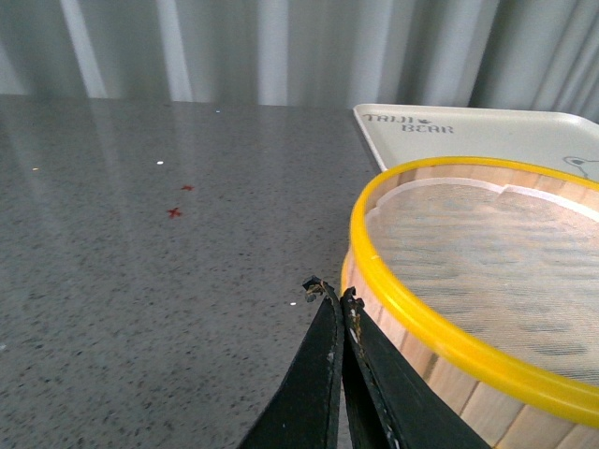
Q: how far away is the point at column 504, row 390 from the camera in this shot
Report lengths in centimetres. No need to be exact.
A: 15 cm.
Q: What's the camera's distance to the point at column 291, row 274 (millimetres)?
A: 282 mm.
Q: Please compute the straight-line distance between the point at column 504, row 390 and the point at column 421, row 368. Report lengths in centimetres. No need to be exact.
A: 4 cm.
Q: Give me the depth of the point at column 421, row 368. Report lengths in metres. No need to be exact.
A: 0.18 m.
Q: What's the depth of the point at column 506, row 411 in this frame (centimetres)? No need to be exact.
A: 15 cm.
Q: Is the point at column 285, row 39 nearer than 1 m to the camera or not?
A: Yes.
